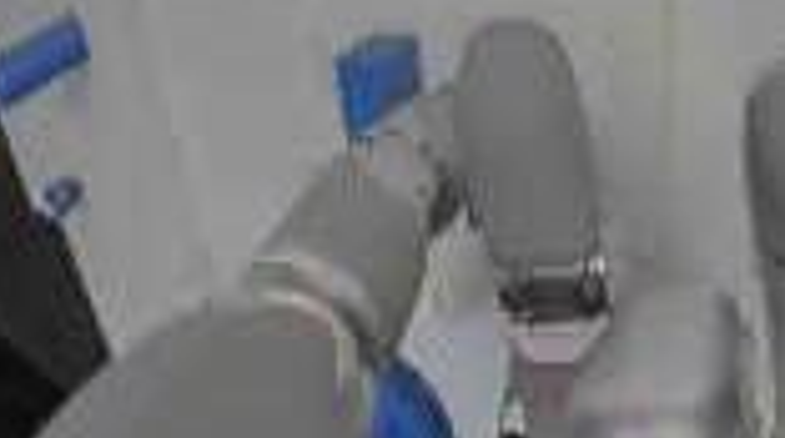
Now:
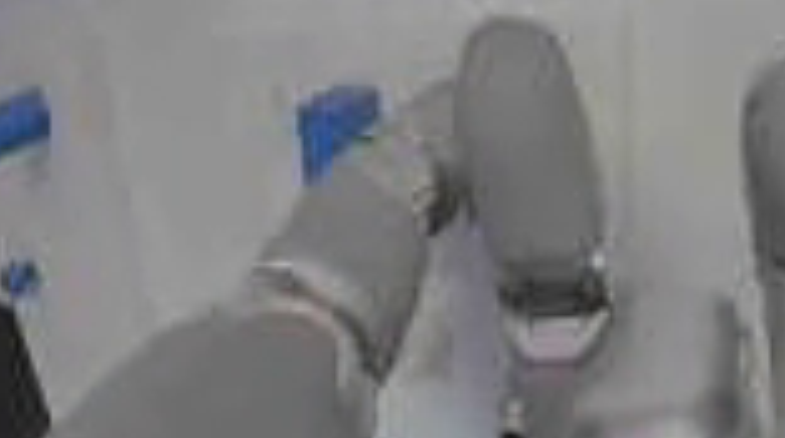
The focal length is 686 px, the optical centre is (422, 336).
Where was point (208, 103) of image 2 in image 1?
[246, 36]
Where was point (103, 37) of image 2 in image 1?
out of view
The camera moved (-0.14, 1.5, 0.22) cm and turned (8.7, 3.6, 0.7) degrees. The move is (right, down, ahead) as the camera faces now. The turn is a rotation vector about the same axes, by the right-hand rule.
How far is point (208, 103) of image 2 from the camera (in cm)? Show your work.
Same point in image 1: (246, 36)
Lens distortion: too large to triangulate
Depth ≈ 19.4 cm
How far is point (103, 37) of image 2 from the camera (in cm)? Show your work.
Same point in image 1: out of view, so can't triangulate
Depth ≈ 21.1 cm
